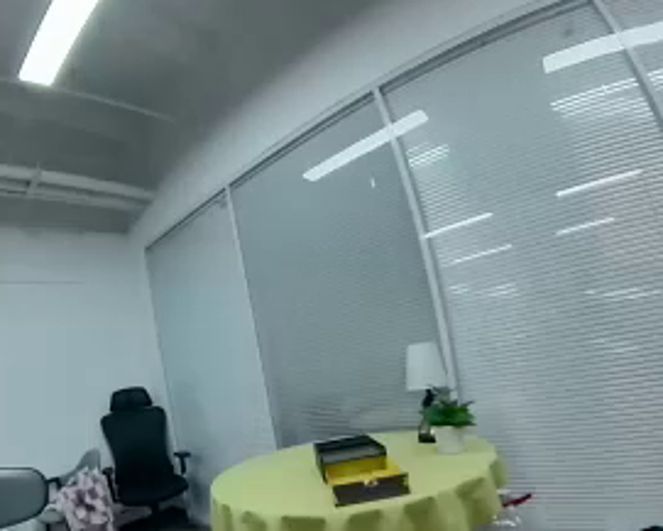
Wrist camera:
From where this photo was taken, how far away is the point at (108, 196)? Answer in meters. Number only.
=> 2.67
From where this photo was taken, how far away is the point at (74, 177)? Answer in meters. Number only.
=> 2.30
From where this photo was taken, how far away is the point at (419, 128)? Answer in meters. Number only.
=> 1.83
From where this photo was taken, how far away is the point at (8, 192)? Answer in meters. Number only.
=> 2.02
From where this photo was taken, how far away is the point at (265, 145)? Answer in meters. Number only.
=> 2.32
